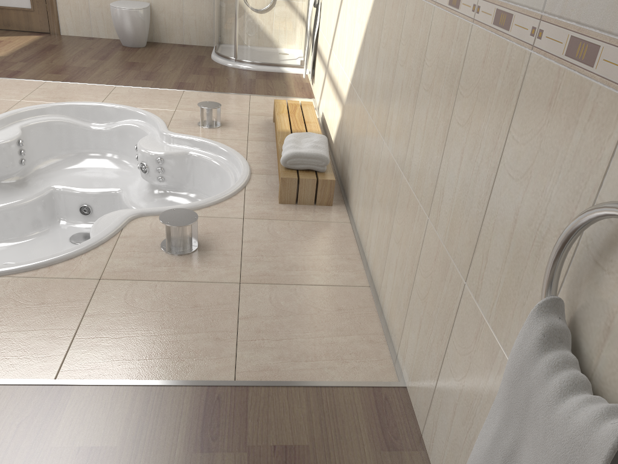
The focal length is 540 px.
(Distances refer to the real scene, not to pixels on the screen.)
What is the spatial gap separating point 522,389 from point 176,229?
1.54 m

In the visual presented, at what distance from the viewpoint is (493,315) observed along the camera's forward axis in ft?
3.47

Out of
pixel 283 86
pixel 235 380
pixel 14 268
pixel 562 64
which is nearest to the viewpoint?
pixel 562 64

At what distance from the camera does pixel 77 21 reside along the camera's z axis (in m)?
5.33

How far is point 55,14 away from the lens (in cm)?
527

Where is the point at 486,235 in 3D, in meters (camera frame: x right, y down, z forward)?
(0.37, 0.01, 1.10)

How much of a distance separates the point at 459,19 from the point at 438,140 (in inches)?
11.6

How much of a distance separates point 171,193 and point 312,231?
1.29 metres

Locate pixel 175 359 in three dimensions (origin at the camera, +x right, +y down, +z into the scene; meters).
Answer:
(-0.40, 0.38, 1.61)

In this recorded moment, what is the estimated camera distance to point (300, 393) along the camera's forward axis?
1.54 metres

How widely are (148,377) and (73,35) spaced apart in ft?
16.2

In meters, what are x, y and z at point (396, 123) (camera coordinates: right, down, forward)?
(0.30, -0.37, 1.81)

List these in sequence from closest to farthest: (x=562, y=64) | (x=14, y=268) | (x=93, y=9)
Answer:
(x=562, y=64) → (x=14, y=268) → (x=93, y=9)

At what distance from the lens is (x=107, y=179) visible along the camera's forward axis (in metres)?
3.53

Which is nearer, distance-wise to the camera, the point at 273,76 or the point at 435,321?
the point at 435,321

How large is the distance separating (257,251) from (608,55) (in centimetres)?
160

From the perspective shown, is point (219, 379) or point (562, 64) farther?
point (219, 379)

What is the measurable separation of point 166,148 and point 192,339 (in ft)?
5.80

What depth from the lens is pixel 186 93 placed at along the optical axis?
158 inches

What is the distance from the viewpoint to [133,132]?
3533mm

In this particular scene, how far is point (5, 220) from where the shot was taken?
10.3 feet

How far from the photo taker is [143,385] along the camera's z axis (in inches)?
59.4

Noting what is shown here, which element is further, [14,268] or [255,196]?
[255,196]
